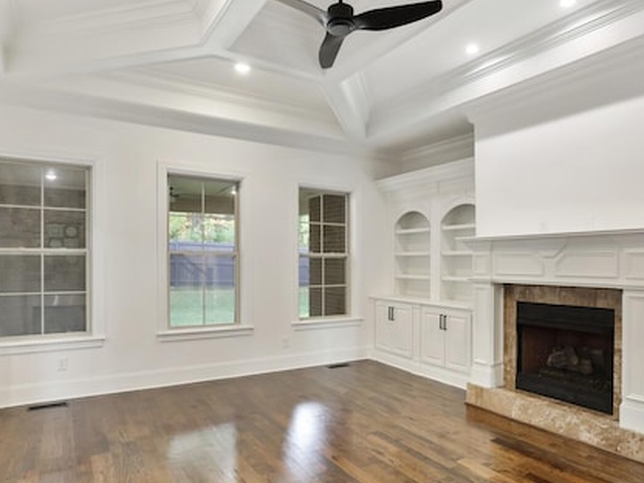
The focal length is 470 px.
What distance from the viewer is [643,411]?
122 inches

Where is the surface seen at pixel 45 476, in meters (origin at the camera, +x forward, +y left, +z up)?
(2.95, 1.74, -1.48)

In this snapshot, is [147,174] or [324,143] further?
[324,143]

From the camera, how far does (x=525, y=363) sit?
4155 millimetres

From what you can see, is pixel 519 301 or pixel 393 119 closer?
pixel 519 301

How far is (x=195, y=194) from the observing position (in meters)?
5.58

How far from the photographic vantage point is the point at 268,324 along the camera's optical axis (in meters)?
5.73

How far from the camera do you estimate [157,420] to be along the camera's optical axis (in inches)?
157

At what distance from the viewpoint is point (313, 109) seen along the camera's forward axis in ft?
19.1

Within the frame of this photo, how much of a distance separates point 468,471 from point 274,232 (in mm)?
3661

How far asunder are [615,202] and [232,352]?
416 cm

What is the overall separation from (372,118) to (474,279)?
2.57 metres

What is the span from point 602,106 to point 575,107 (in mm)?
227

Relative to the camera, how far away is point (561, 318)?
3797 millimetres

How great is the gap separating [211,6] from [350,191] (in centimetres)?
331

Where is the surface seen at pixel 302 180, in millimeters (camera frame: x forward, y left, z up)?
(6072, 238, 774)

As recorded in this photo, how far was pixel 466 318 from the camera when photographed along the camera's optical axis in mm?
4911

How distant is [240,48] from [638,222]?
3402 millimetres

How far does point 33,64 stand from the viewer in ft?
13.7

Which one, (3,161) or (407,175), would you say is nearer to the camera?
(3,161)

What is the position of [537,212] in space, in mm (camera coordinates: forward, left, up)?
(4030, -1890, 245)

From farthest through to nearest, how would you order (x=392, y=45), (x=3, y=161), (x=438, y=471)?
(x=3, y=161) → (x=392, y=45) → (x=438, y=471)

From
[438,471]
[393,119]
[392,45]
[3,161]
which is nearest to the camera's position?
[438,471]
